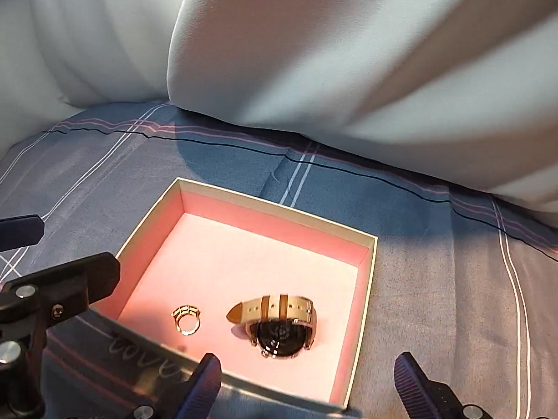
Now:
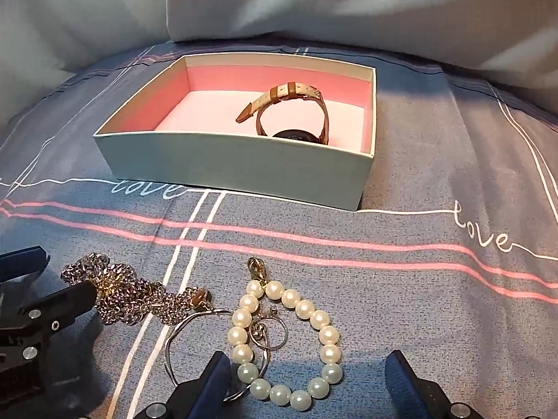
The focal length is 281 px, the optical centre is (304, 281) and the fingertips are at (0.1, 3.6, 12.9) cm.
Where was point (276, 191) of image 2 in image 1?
[260, 394]
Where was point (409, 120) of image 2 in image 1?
[401, 290]
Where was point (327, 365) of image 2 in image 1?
out of view
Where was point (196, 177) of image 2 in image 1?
[190, 361]
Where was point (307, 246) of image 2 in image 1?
out of view
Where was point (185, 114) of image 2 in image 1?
[180, 248]
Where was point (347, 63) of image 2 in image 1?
[350, 226]
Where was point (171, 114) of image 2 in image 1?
[166, 242]
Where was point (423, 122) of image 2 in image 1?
[413, 292]
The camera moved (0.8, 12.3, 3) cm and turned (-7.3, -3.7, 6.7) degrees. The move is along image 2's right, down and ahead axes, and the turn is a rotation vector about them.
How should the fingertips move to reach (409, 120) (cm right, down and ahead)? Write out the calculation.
Match in image 1: (401, 290)
Lens distortion: too large to triangulate
Depth ~ 23.3 cm
Right of the camera ~ 10.5 cm
Down from the camera ~ -16.1 cm
From the fingertips = (right, down, depth) - fingertips = (10.5, -16.1, 23.3) - (0.1, 3.6, 12.9) = (10.4, -19.7, 10.4) cm
Is that point where the fingertips would close? no
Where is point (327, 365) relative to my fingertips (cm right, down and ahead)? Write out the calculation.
Match in image 1: out of view, so can't triangulate
Depth ~ 13.0 cm
Right of the camera = (x - centre x) * depth / focal length = (327 - 304) * 13.0 / 281 = 1.1 cm
Down from the camera = (y - centre y) * depth / focal length = (365 - 281) * 13.0 / 281 = 3.9 cm
From the fingertips = (right, down, depth) - fingertips = (1.1, 3.9, 13.0) - (0.1, 3.6, 12.9) = (1.0, 0.3, 0.1) cm
Is that point where the fingertips would close? yes
